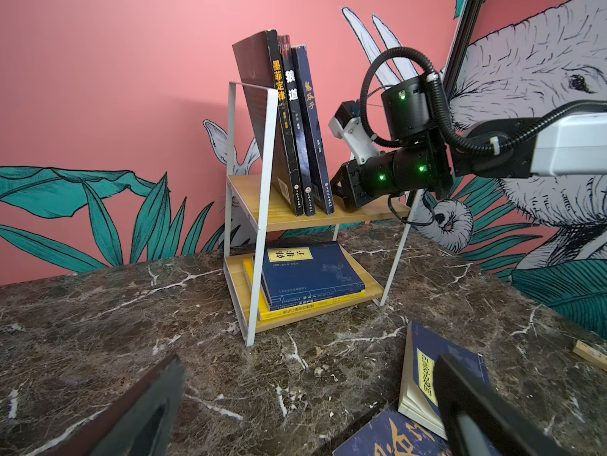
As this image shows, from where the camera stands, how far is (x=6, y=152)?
40.6 cm

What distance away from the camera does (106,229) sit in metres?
0.518

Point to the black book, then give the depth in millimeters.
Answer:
(297, 129), 314 millimeters

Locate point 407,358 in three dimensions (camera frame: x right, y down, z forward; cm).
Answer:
(16.6, 19.4, 41.1)

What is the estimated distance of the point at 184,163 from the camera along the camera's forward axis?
545 mm

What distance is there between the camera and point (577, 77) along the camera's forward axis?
1.900ft

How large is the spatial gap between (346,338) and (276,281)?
15.9 centimetres

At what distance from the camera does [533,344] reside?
0.513 m

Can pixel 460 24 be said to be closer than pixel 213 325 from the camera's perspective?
No

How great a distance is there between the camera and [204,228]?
625mm

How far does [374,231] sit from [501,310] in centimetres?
38.6

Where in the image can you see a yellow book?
(263, 306)

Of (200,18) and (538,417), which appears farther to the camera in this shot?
(200,18)

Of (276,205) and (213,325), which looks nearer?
(276,205)

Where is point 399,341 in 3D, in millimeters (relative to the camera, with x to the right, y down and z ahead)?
(178, 195, 479)

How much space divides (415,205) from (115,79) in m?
0.562

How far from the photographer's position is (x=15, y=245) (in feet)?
1.501

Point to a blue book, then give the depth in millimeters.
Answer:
(312, 272), 493 millimeters

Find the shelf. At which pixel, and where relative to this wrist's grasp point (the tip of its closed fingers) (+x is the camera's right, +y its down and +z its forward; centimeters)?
(291, 220), offset (-1.6, -5.8, 26.2)

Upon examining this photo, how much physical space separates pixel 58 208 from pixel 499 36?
112.4 cm

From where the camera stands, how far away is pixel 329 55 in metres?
0.616
